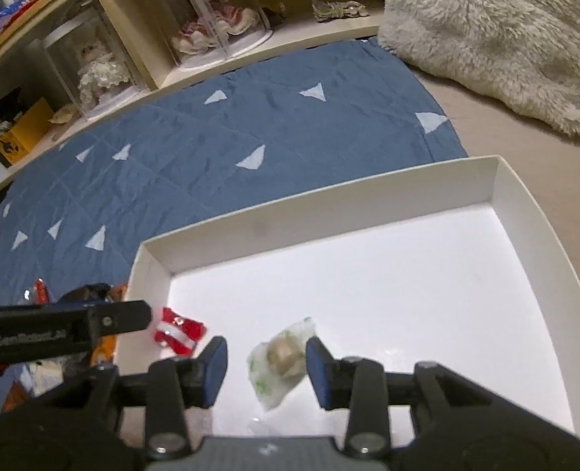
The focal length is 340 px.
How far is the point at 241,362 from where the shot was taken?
0.238m

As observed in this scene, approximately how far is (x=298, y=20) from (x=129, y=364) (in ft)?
2.221

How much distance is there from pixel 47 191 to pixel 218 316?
0.433 meters

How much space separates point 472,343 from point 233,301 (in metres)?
0.190

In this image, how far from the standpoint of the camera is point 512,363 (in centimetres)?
18.1

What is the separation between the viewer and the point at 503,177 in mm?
229

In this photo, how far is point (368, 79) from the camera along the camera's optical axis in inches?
15.86

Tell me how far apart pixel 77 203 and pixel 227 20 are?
0.399 meters

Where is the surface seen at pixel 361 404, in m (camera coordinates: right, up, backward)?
(0.017, -0.038, -0.069)

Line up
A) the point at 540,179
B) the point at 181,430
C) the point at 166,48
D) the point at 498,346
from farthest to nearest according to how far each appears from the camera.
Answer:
the point at 166,48 > the point at 540,179 > the point at 498,346 > the point at 181,430

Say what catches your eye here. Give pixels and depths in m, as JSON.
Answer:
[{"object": "green-and-white wrapped sweet", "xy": [282, 363], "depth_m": 0.209}]

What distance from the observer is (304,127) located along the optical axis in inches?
14.81

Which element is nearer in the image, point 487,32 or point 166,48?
point 487,32

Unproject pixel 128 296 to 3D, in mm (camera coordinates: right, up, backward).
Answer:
(-130, -47, -247)

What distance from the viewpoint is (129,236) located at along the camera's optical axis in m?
0.354

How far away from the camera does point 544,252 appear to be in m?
0.188

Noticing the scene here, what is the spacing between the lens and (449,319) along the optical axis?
21.5 centimetres

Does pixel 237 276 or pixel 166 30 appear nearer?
pixel 237 276
